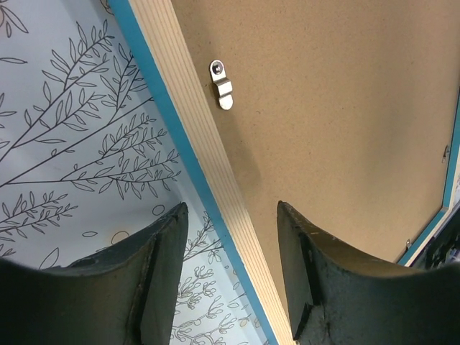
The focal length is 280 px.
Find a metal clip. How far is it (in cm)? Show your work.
Position in the image: (223, 83)
Opposite edges: (215, 60), (229, 108)
Apparent span = √((229 - 215)² + (108 - 60)²) = 50 px
Real span ≈ 2.2 cm
Depth = focal length × real span / apparent span = 280 × 2.2 / 50 = 12.3 cm
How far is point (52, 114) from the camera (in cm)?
10.5
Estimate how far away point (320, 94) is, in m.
0.175
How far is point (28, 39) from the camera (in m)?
0.094
